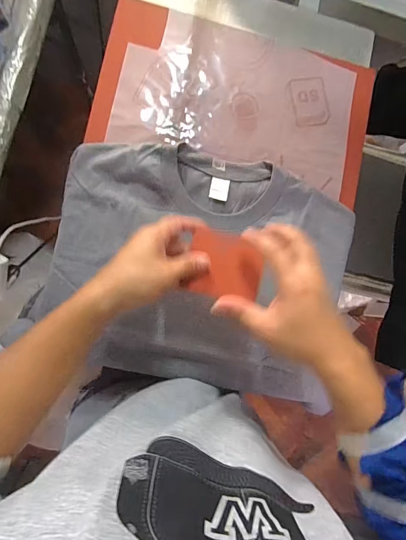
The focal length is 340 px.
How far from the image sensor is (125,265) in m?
0.344

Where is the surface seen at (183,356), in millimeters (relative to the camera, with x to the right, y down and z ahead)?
(-27, 118, 470)

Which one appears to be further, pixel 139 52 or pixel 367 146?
pixel 367 146

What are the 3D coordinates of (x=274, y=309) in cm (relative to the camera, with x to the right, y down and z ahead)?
(7.1, 3.9, 34.0)

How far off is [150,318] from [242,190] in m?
0.221

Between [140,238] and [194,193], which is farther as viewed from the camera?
[194,193]

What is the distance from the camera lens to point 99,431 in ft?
1.040

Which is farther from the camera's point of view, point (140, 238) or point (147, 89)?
point (147, 89)

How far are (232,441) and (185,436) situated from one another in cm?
6.3

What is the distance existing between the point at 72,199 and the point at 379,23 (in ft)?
2.300

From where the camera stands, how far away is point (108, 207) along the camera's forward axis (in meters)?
0.468

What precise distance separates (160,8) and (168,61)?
0.269 ft

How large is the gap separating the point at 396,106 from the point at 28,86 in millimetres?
749

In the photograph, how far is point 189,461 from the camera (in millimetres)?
292

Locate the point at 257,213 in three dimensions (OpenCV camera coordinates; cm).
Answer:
(7.8, -8.1, 49.2)

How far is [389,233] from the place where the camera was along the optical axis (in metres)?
0.618

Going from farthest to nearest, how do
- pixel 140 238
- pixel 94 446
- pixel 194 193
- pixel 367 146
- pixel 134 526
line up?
pixel 367 146 → pixel 194 193 → pixel 140 238 → pixel 94 446 → pixel 134 526

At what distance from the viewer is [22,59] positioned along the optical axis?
0.612 m

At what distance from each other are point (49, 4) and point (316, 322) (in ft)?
2.440

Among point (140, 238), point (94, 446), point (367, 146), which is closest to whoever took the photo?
point (94, 446)

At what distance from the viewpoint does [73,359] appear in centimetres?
33.2

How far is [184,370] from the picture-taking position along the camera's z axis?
18.59 inches

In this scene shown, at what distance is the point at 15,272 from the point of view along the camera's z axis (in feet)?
2.522
